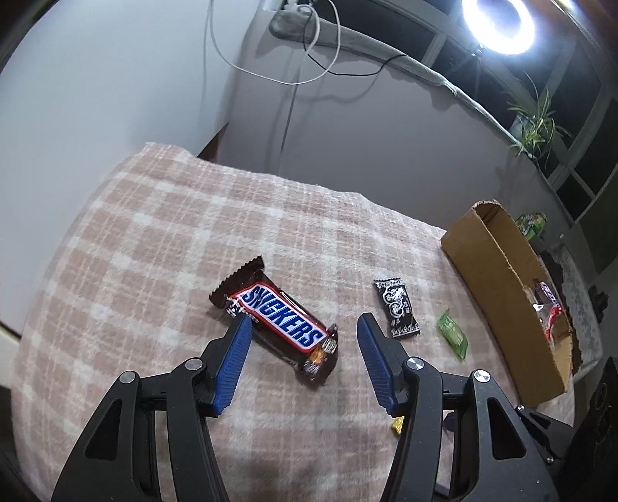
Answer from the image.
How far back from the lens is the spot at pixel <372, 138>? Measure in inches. 21.7 in
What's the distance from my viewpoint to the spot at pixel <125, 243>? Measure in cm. 13.0 cm
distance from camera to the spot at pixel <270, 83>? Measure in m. 0.451 m
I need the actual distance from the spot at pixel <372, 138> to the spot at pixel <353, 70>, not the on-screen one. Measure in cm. 19.1 cm
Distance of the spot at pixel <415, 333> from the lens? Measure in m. 0.161 m
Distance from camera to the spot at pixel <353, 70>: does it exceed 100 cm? no
